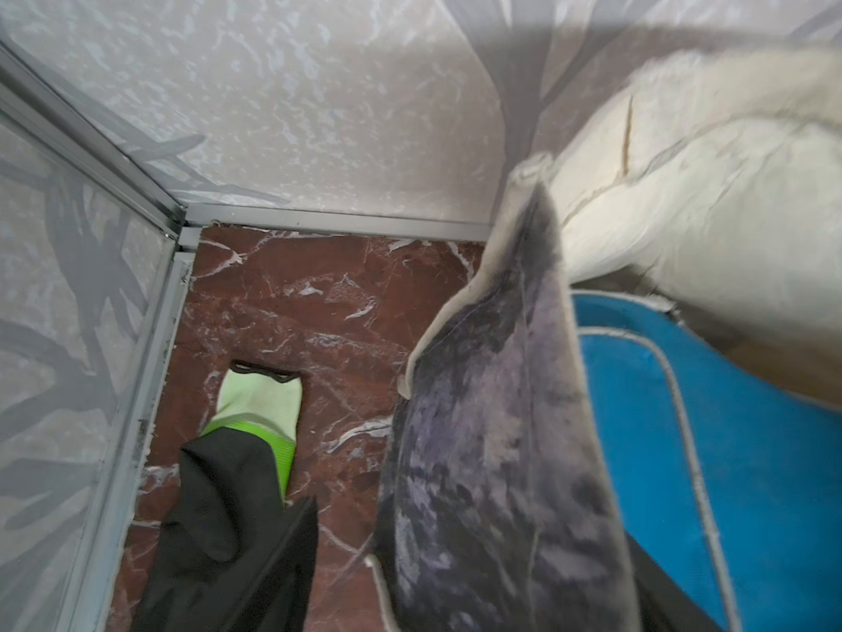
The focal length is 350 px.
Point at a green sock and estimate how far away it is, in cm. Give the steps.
Pixel: (258, 393)
Opposite edges: (212, 417), (295, 438)
Apparent size = √((295 − 212)² + (438 − 417)²) = 86 px
Real size ≈ 8.0 cm
Distance = focal length × real size ÷ apparent size = 350 × 8.0 ÷ 86 = 32.6 cm
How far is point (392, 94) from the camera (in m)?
0.273
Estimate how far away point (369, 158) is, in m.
0.339
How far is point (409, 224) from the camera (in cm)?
40.6
